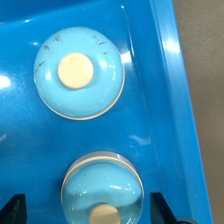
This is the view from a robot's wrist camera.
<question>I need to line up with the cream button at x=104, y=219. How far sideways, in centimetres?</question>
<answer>Right 1.2 cm</answer>
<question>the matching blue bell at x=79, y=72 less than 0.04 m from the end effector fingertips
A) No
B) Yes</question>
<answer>A)</answer>
